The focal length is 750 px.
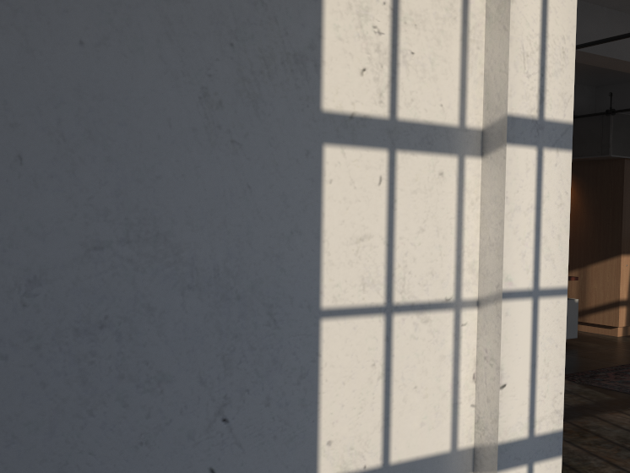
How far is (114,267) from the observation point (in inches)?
89.4

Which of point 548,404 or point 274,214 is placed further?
point 548,404

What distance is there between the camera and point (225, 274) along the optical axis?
2469mm

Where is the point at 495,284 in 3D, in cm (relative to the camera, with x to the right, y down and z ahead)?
(73, 19, 302)

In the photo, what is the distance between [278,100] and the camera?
101 inches

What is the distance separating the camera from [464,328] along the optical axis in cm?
306

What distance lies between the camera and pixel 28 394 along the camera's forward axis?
7.03 ft

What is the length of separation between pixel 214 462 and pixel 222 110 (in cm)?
116

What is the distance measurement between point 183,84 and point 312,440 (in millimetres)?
1311

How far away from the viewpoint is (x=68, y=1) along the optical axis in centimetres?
218

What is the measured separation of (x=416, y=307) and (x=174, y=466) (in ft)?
3.62

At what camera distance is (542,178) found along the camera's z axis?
310cm

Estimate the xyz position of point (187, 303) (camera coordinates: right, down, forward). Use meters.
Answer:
(-0.41, 0.22, 2.40)

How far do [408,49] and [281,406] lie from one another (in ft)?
4.64

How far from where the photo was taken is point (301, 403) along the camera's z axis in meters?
2.64

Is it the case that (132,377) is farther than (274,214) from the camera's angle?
No

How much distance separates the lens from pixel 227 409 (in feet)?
8.15

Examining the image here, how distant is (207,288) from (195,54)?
2.45ft

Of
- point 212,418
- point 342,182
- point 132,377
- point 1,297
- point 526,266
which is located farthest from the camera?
point 526,266

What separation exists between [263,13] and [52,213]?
961 millimetres

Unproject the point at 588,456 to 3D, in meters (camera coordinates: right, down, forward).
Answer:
(2.01, 1.61, 5.40)

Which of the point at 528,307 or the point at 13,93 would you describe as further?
the point at 528,307

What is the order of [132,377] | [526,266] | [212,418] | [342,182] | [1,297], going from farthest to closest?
[526,266]
[342,182]
[212,418]
[132,377]
[1,297]
